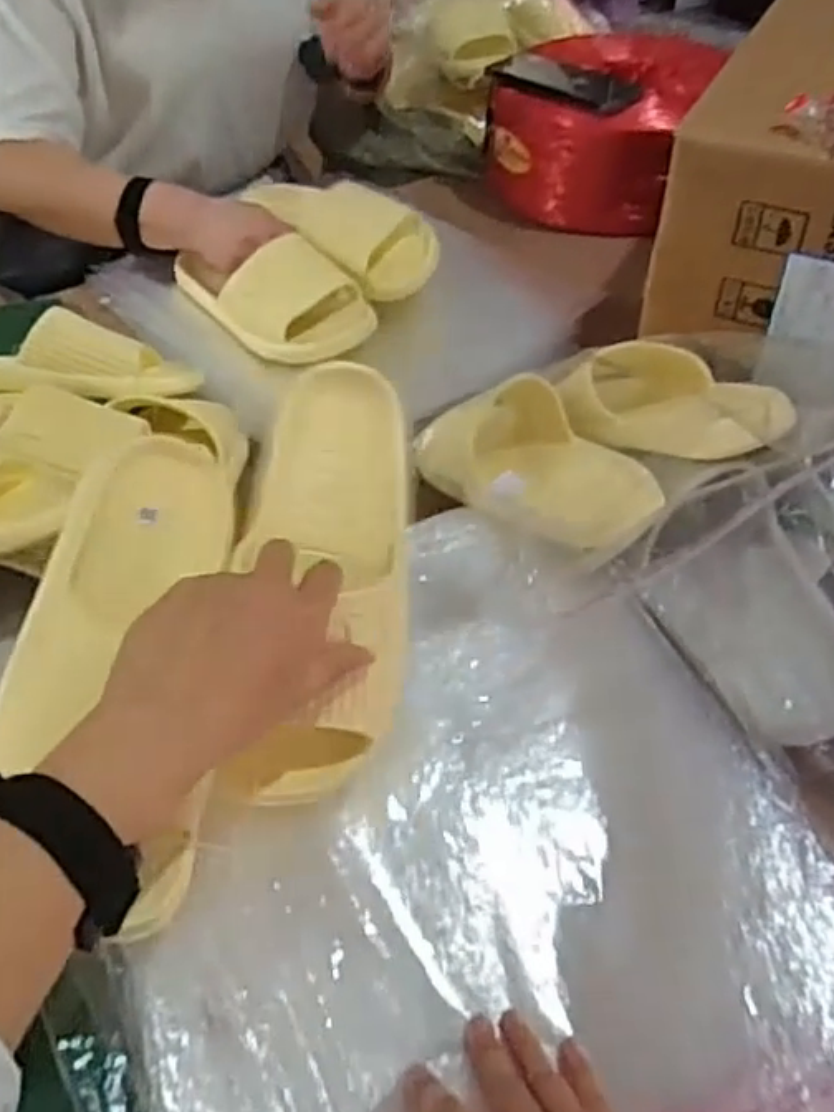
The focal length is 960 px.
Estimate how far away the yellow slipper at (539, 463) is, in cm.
68.0
